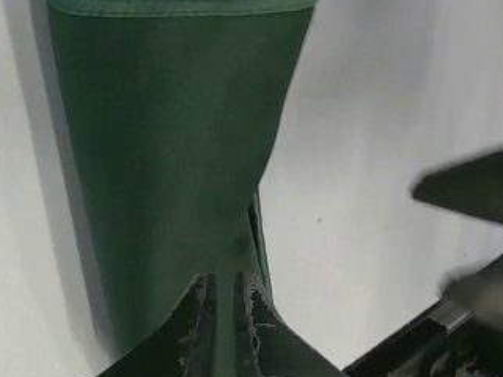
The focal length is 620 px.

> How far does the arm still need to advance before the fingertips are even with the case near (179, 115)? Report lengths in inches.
roughly 2.2 in
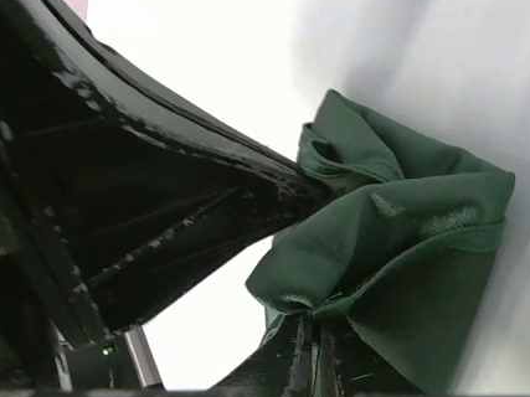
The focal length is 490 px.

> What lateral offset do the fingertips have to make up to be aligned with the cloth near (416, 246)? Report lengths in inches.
1.0 in to the right
